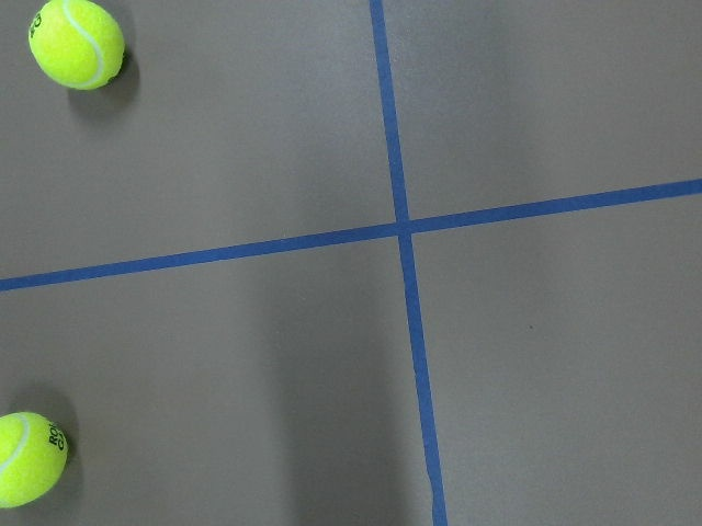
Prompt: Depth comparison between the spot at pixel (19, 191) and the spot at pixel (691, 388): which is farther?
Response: spot at pixel (19, 191)

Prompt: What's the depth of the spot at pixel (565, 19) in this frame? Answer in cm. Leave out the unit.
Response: 37.3

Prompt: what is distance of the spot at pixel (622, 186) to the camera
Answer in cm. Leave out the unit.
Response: 35.9

